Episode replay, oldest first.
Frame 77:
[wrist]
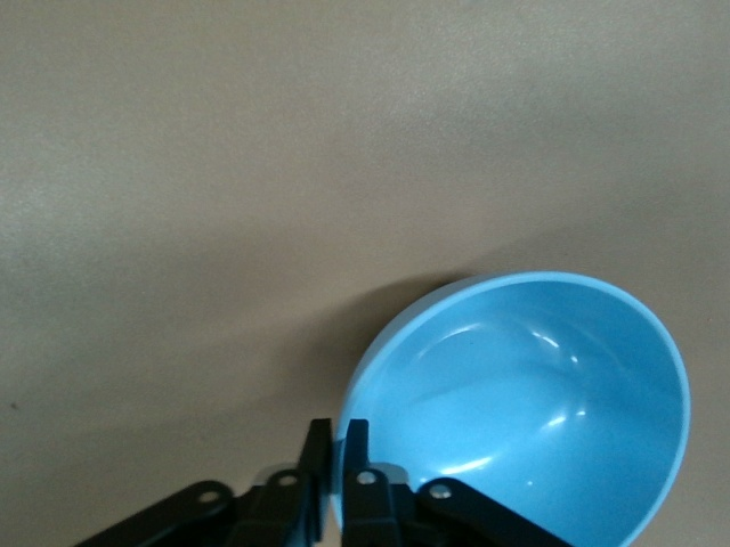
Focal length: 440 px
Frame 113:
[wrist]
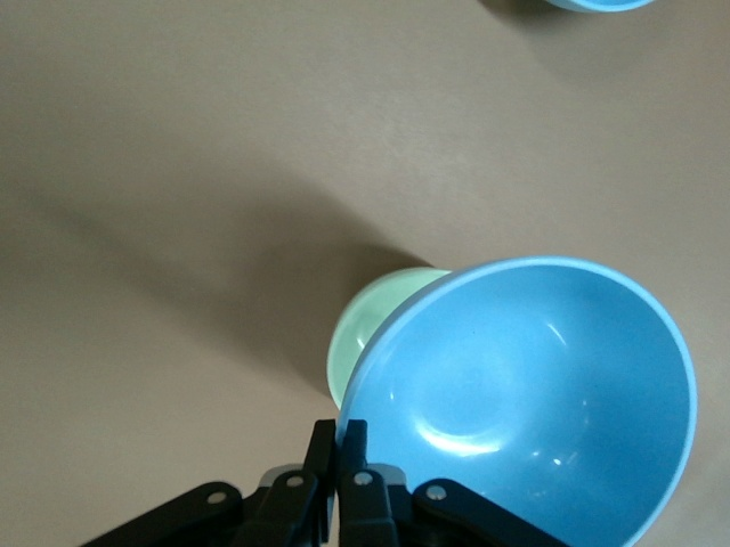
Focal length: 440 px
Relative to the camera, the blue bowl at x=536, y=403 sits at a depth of 188 millimeters.
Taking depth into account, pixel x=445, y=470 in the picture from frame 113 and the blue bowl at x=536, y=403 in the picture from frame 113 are 49 millimeters apart.
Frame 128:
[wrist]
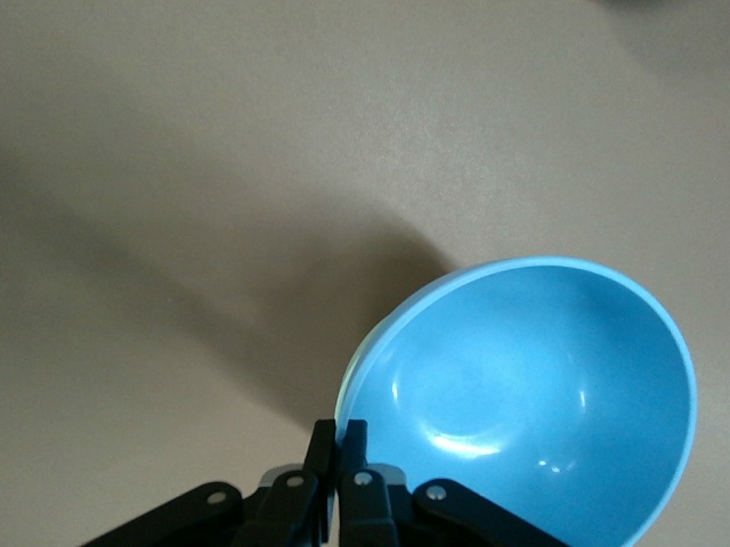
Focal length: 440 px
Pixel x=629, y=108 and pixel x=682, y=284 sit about 124 millimeters from each other.
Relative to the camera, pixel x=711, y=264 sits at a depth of 294 millimeters.
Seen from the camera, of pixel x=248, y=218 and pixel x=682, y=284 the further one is pixel x=682, y=284.
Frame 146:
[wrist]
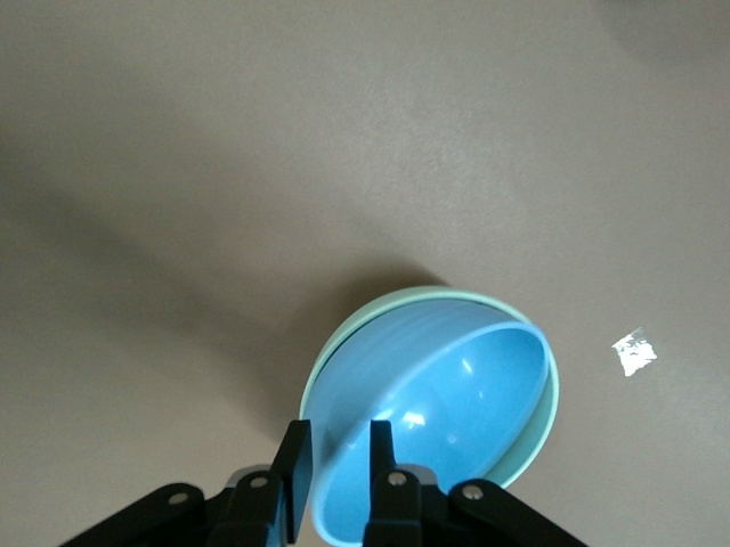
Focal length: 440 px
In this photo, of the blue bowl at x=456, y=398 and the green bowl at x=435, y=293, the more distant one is the blue bowl.
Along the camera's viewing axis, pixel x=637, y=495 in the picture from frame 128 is 162 millimeters out.
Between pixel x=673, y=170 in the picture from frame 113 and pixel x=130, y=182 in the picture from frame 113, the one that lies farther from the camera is pixel x=673, y=170 in the picture from frame 113.
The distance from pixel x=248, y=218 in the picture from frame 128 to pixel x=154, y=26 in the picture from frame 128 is 101 millimeters.
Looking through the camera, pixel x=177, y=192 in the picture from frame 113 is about 294 millimeters away.
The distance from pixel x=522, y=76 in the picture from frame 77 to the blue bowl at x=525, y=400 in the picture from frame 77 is 138 millimeters.
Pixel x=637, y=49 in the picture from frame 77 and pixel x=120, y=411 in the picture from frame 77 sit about 264 millimeters from each other.
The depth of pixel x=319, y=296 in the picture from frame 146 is 254 millimeters.
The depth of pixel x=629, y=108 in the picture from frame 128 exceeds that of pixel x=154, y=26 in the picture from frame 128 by 46 millimeters.
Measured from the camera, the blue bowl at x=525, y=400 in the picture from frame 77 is 198 millimeters away.
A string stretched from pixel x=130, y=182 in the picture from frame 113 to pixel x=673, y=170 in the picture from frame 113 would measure 418 millimeters.
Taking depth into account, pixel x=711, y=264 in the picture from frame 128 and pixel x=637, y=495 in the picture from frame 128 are 205 millimeters apart.
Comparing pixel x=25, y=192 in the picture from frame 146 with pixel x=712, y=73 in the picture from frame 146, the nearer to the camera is pixel x=25, y=192 in the picture from frame 146.
